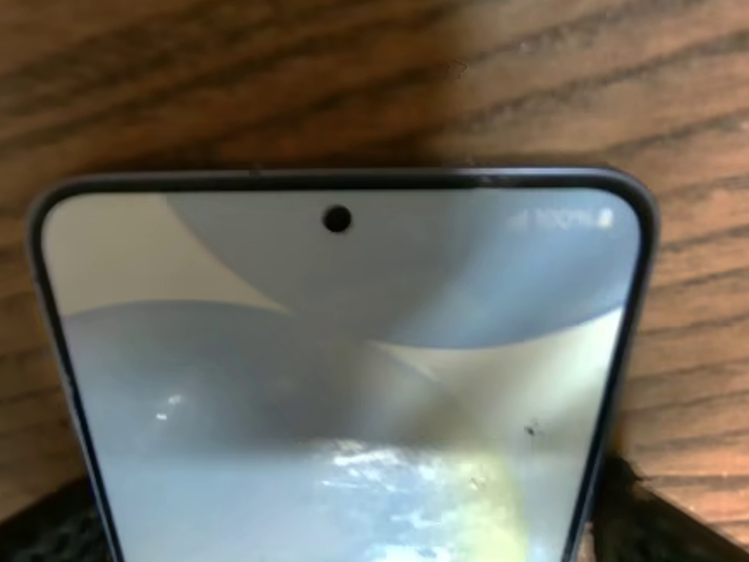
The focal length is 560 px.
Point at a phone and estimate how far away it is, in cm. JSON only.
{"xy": [341, 332], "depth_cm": 7.5}
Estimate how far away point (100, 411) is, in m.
0.081
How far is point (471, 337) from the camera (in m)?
0.075
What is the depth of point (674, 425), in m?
0.089
